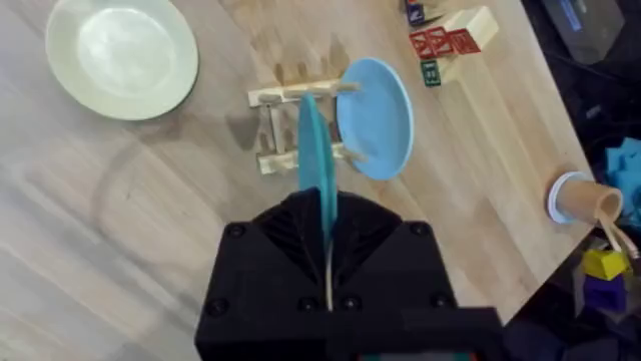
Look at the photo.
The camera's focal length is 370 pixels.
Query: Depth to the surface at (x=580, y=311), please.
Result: 1.553 m
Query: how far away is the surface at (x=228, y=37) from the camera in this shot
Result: 0.347 m
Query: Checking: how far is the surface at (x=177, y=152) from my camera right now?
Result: 0.350 m
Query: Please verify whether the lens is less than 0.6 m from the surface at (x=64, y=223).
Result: yes
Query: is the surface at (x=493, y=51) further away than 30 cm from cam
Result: yes
